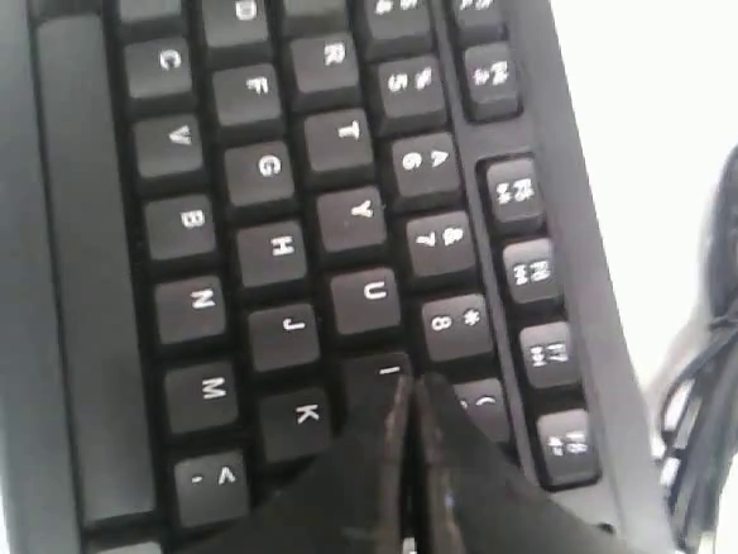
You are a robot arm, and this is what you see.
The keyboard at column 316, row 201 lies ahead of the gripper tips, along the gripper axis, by 4.0 centimetres.
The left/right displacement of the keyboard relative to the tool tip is 2.1 centimetres to the left.
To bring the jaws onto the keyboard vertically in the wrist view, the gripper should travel 4.0 centimetres up.
